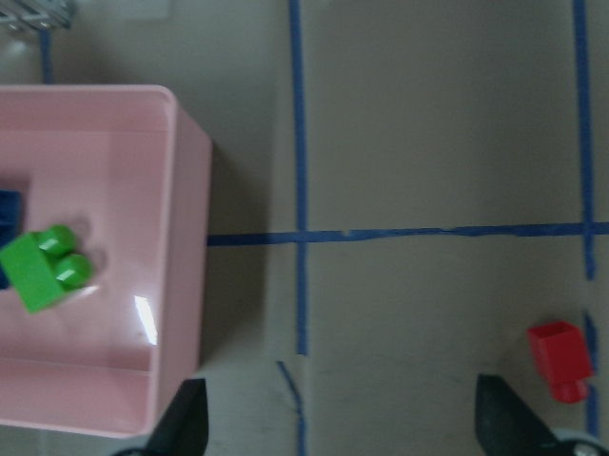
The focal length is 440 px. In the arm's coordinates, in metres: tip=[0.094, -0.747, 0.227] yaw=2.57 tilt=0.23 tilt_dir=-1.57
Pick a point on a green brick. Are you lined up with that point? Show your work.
Green brick: at (41, 266)
Going straight down, the gripper lands at: (355, 314)
Gap right in the image ≈ -0.267 m
Gap up in the image ≈ 0.048 m
Image right, in the arm's axes = (cos(yaw), sin(yaw)) = (cos(2.57), sin(2.57)) = (-0.841, 0.541)
Image up, in the arm's axes = (-sin(yaw), cos(yaw)) = (-0.541, -0.841)
Move = gap right × image right + gap up × image up = -0.267 × (-0.841, 0.541) + 0.048 × (-0.541, -0.841) = (0.199, -0.185) m
Target = tip + move = (0.094, -0.747) + (0.199, -0.185) = (0.293, -0.932) m
Distance to move = √(0.199² + (-0.185)²) = 0.272 m
Lined up (within 0.02 m)? 0.272 ≥ 0.02, so no
